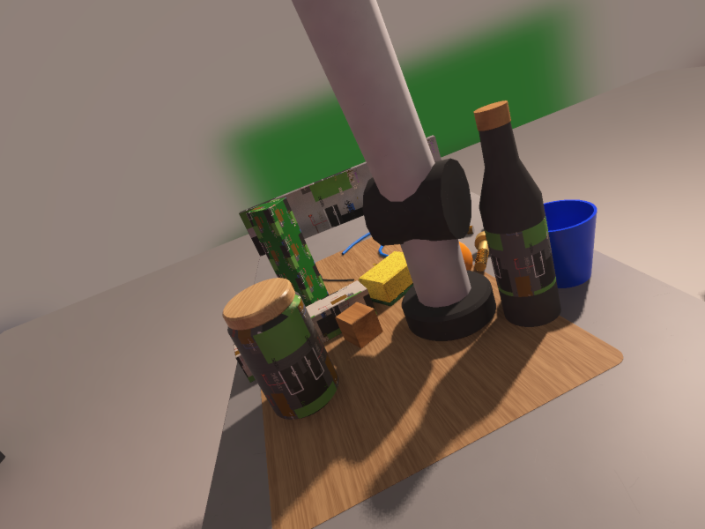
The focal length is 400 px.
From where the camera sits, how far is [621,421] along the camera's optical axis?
0.305 metres

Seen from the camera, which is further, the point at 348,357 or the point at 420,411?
the point at 348,357

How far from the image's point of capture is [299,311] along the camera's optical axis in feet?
1.320

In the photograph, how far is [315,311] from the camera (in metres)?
0.540

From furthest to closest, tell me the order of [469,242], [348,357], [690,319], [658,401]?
[469,242]
[348,357]
[690,319]
[658,401]

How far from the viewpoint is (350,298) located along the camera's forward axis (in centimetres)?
54.2

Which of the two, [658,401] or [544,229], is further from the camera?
[544,229]

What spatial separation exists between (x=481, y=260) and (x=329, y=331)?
0.232 metres

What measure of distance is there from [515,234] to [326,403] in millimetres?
262

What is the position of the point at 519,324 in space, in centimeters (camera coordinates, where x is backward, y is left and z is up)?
(-43.8, -18.4, -6.7)

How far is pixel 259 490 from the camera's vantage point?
0.368 m

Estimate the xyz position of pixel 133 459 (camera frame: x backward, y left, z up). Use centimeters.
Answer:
(-191.9, 105.8, -94.3)

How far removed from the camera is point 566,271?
0.456 metres

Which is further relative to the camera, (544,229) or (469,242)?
(469,242)

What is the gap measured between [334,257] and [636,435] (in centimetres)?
59.6

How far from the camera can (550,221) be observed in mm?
501

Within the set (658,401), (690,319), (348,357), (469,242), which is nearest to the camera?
(658,401)

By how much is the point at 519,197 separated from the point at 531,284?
0.094 metres

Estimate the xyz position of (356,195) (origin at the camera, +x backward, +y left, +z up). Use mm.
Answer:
(-1034, -10, 180)

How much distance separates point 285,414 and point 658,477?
0.321 meters

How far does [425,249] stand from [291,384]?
20.0 centimetres

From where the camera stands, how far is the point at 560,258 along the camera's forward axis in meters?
0.447

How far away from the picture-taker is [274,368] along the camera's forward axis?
396mm
